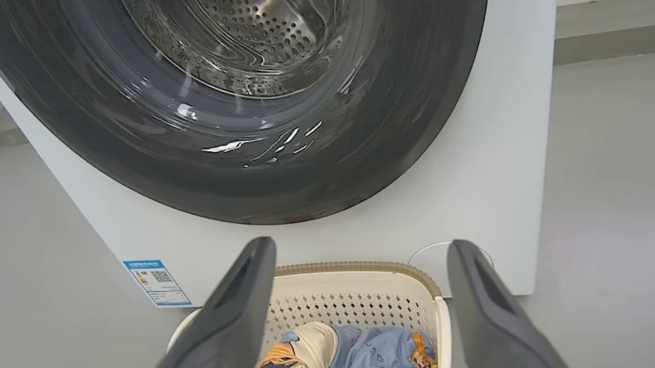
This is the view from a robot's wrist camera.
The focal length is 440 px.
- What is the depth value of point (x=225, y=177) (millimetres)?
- 472 millimetres
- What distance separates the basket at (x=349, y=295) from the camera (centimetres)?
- 55.1 centimetres
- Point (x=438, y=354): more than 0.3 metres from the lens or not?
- Yes
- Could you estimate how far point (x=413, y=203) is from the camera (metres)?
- 0.496 metres
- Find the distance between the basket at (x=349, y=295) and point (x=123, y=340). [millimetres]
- 387 millimetres
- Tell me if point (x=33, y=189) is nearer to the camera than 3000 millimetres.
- Yes
